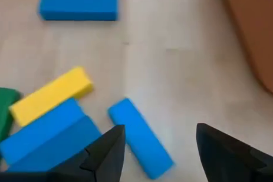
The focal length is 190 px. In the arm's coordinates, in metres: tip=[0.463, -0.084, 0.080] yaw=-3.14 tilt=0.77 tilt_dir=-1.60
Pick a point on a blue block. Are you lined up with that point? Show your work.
Blue block: pixel (140, 138)
Where the gripper would land if lowered straight down: (151, 150)
Offset right in the picture ≈ -0.009 m
Offset up in the picture ≈ 0.010 m
Picture right, in the arm's axes = (cos(yaw), sin(yaw)) = (cos(-3.14), sin(-3.14)) = (-1.000, -0.002)
Picture up, in the arm's axes = (-sin(yaw), cos(yaw)) = (0.002, -1.000)
Move = offset right × picture right + offset up × picture up = -0.009 × (-1.000, -0.002) + 0.010 × (0.002, -1.000) = (0.009, -0.010) m
Target = tip + move = (0.463, -0.084) + (0.009, -0.010) = (0.472, -0.094) m
Distance to move = √(0.009² + (-0.010)²) = 0.013 m
Lined up (within 0.02 m)? 0.013 < 0.02, so yes
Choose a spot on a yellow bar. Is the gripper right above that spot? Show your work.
Yellow bar: pixel (51, 94)
Where the gripper would land if lowered straight down: (151, 150)
Offset right in the picture ≈ -0.094 m
Offset up in the picture ≈ 0.049 m
Picture right, in the arm's axes = (cos(yaw), sin(yaw)) = (cos(-3.14), sin(-3.14)) = (-1.000, -0.002)
Picture up, in the arm's axes = (-sin(yaw), cos(yaw)) = (0.002, -1.000)
Move = offset right × picture right + offset up × picture up = -0.094 × (-1.000, -0.002) + 0.049 × (0.002, -1.000) = (0.094, -0.049) m
Target = tip + move = (0.463, -0.084) + (0.094, -0.049) = (0.557, -0.133) m
Distance to move = √(0.094² + (-0.049)²) = 0.106 m
Lined up (within 0.02 m)? 0.106 ≥ 0.02, so no
